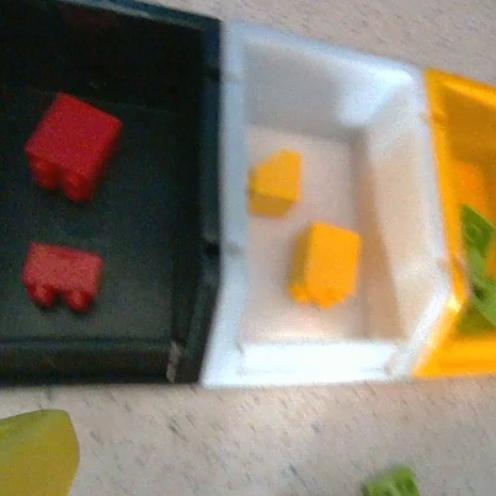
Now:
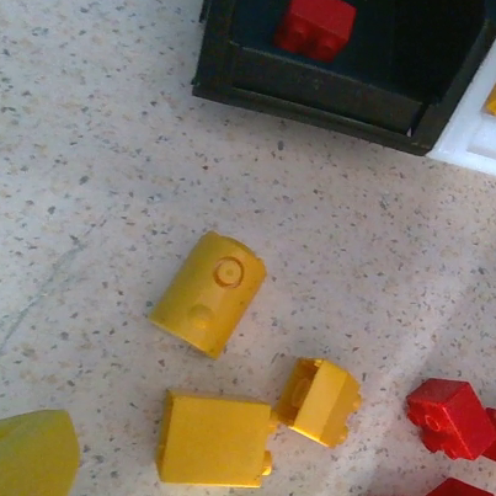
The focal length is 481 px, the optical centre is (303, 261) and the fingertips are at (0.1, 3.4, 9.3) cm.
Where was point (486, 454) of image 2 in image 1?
out of view
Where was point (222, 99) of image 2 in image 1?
out of view
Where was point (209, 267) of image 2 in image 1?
out of view
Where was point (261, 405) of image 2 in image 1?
out of view
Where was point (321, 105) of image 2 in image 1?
[62, 373]
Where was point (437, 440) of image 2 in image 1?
out of view
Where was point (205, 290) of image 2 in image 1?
out of view
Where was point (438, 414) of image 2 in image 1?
out of view
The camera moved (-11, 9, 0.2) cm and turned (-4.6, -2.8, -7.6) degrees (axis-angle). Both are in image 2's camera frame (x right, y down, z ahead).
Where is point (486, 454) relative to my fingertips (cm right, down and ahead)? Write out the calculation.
Match in image 1: out of view, so can't triangulate
Estimated depth ≈ 24.4 cm
Right of the camera ≈ 9.4 cm
Down from the camera ≈ 9.9 cm
From the fingertips = (right, down, depth) − fingertips = (9.4, 9.9, 24.4) − (0.1, 3.4, 9.3) = (9.3, 6.5, 15.1) cm
Would the fingertips close on that exact spot? no
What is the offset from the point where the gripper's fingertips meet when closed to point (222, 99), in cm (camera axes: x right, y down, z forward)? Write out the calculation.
Match in image 1: out of view, so can't triangulate
Estimated depth ≈ 20.9 cm
Right of the camera = (x − centre x) × depth ÷ focal length = (222 − 303) × 20.9 ÷ 481 = -3.5 cm
Down from the camera = (y − centre y) × depth ÷ focal length = (99 − 261) × 20.9 ÷ 481 = -7.0 cm
From the fingertips = (right, down, depth) − fingertips = (-3.5, -7.0, 20.9) − (0.1, 3.4, 9.3) = (-3.6, -10.4, 11.6) cm
Would the fingertips close on that exact spot? no
